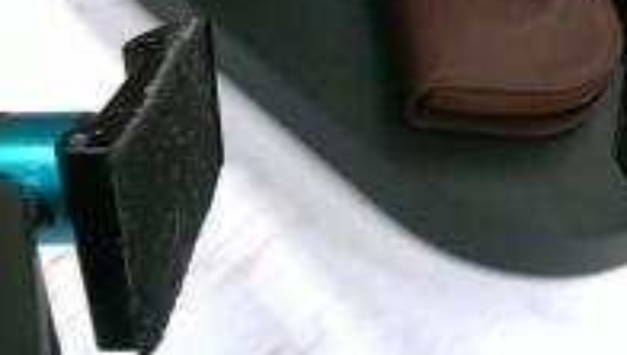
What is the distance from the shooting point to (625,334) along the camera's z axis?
217 millimetres

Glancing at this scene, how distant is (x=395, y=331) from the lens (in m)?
0.22

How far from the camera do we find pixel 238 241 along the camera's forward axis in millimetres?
232

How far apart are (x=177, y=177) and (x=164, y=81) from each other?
1.3 cm

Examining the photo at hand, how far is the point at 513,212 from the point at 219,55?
0.399 ft

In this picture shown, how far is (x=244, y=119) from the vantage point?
0.855ft

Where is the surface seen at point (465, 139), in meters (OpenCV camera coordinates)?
(0.057, -0.014, 0.255)

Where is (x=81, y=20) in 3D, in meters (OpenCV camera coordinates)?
(-0.095, -0.065, 0.287)

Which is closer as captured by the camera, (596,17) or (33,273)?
(33,273)

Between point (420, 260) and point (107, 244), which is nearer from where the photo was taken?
point (107, 244)

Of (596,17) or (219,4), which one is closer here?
(596,17)

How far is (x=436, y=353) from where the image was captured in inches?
8.39

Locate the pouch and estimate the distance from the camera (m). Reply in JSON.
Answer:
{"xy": [500, 20], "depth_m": 0.254}

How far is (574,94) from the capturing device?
23.8 centimetres

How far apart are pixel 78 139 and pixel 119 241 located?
0.01 m

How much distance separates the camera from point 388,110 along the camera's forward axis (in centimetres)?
26.3

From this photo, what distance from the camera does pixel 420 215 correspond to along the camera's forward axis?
8.76 inches

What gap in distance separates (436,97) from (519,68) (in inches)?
1.25
